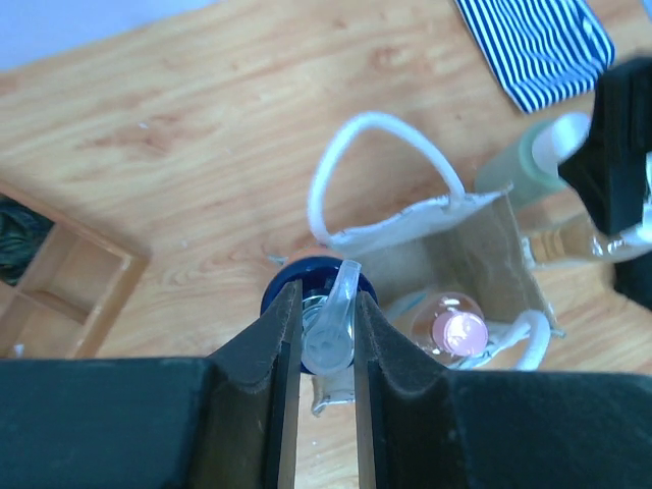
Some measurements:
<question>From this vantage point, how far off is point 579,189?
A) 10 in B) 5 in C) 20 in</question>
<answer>A) 10 in</answer>
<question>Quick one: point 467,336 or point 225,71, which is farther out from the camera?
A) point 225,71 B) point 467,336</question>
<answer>A) point 225,71</answer>
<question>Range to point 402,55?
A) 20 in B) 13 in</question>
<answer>A) 20 in</answer>
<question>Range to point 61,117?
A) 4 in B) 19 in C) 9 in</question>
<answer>B) 19 in</answer>
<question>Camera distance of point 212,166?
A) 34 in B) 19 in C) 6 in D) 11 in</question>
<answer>B) 19 in</answer>
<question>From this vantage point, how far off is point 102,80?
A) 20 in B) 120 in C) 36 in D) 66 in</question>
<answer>A) 20 in</answer>
